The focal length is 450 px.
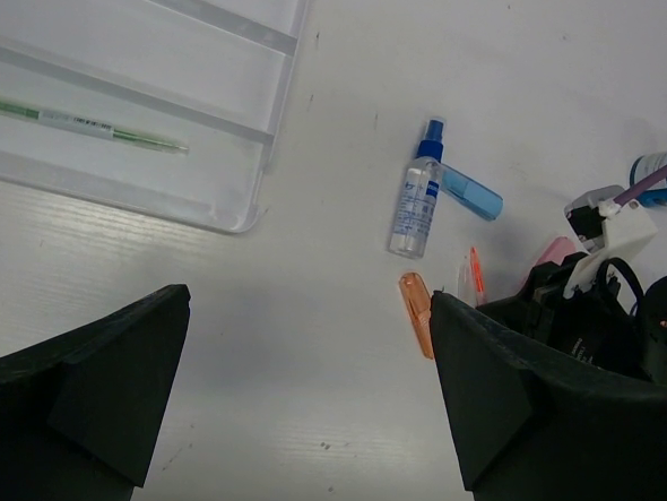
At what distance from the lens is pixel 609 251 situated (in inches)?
12.41

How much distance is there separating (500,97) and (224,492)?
0.45 meters

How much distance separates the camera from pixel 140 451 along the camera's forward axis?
0.11 m

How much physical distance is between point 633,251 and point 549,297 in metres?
0.07

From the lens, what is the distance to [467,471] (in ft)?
0.36

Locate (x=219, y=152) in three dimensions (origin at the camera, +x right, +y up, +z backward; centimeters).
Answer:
(-9.1, 7.9, -35.3)

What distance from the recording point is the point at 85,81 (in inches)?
12.41

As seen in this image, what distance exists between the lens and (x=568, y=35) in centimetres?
49.8

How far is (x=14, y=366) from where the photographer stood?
7.8 cm

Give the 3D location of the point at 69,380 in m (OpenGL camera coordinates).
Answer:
(-0.049, -0.024, -0.081)

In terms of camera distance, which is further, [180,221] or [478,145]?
[478,145]

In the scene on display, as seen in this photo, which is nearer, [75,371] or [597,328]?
[75,371]

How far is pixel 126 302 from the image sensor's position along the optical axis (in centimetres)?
33.0

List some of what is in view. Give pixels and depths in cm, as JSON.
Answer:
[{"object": "green pen", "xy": [76, 122], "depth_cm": 31.4}]

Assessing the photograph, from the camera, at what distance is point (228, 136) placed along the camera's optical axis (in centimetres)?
35.5

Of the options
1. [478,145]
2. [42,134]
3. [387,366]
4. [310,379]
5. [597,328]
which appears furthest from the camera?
[478,145]

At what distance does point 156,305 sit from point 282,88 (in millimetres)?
291

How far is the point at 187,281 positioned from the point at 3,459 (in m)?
0.29
